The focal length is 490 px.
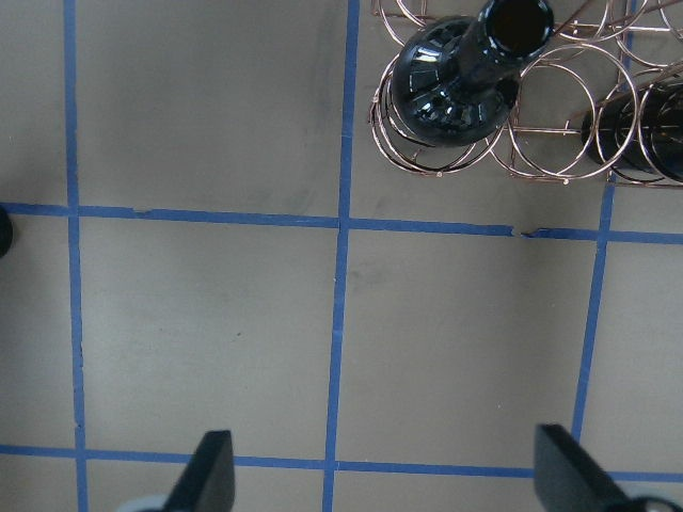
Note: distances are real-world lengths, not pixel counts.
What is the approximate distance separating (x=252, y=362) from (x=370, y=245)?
15.8cm

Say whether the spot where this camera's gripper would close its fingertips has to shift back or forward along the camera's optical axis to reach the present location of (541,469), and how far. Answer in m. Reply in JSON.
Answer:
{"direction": "back", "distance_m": 0.019}

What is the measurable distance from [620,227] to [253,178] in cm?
33.6

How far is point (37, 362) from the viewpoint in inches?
18.46

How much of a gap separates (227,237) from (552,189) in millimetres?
296

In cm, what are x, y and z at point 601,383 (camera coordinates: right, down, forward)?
(24.4, 12.5, 47.3)

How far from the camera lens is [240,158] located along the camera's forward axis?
439 millimetres

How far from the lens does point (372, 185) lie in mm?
442

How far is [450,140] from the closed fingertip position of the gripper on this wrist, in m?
0.182

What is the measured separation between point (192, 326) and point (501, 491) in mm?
344

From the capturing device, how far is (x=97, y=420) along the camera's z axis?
1.571 ft

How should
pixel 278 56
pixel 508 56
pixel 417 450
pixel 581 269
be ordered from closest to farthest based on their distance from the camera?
1. pixel 508 56
2. pixel 278 56
3. pixel 581 269
4. pixel 417 450

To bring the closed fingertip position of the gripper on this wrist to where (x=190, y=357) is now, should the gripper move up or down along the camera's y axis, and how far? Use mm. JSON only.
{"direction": "down", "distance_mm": 40}

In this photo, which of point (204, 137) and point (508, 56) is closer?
point (508, 56)

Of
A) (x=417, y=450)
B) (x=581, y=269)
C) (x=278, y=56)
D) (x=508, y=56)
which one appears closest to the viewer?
(x=508, y=56)

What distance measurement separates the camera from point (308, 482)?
0.490 meters

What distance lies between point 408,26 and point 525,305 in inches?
10.70

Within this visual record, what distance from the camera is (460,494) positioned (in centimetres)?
49.2

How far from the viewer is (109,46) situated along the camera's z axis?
0.423 meters

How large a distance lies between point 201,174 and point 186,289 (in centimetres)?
10.7

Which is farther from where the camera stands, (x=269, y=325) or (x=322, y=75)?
(x=269, y=325)

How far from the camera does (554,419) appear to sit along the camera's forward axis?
47.9 centimetres

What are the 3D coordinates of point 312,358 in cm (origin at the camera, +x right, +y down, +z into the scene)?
(-3.4, 10.1, 46.9)

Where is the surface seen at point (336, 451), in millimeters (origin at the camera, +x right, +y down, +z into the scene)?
(-11, 195, 484)

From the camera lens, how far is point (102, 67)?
426 millimetres

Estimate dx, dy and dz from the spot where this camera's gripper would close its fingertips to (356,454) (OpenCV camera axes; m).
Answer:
(-0.002, 0.139, 0.325)
